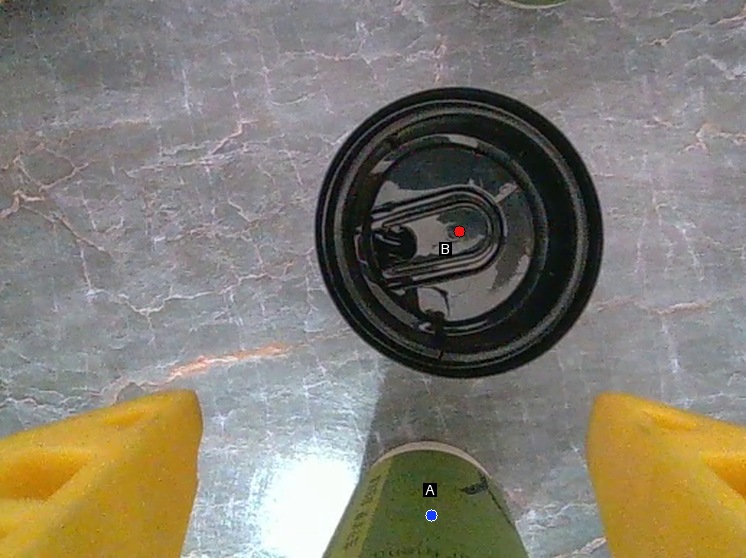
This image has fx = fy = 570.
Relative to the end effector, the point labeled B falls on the right.
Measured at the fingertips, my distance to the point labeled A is 9.2 centimeters.
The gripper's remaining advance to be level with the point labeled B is 10.3 centimeters.
